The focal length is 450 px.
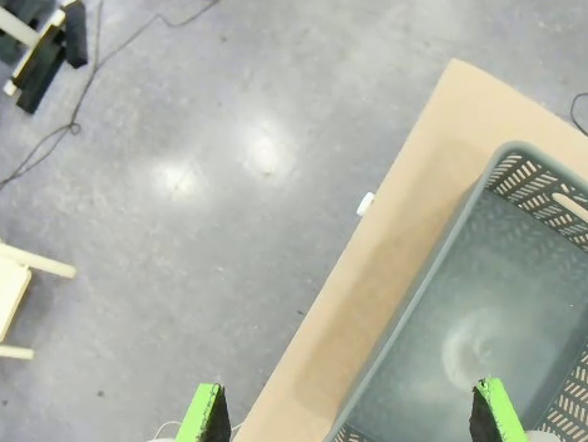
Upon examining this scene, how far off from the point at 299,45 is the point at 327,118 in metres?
0.265

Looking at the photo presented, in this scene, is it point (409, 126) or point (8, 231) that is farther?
point (8, 231)

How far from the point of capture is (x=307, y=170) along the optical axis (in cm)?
132.7

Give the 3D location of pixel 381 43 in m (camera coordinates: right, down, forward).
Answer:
(0.265, -0.559, 1.335)

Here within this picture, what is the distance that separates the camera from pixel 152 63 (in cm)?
143.3

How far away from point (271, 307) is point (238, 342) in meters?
0.146

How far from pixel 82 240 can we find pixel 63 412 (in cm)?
61.2

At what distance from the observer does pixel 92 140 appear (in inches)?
56.63

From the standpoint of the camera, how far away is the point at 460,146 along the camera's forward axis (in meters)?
0.438

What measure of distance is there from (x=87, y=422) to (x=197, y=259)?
0.712 m

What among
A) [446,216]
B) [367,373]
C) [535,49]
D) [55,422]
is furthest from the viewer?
[55,422]

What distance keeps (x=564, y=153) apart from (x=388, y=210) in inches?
8.08

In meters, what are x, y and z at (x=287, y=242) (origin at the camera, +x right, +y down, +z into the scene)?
(-0.019, 0.063, 1.315)

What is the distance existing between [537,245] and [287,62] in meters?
1.119

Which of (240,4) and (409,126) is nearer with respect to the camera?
(409,126)

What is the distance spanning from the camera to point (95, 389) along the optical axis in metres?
1.355

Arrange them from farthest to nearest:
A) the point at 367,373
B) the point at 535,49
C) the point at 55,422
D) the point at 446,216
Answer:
the point at 55,422, the point at 535,49, the point at 446,216, the point at 367,373

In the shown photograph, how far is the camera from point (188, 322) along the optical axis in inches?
52.50

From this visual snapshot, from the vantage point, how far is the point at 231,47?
1400 mm

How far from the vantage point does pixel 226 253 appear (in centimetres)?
133.7

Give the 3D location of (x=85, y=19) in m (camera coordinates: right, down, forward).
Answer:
(-0.802, -0.768, 1.495)

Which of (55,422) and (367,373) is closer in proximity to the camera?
(367,373)

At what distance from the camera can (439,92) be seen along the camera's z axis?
446 millimetres
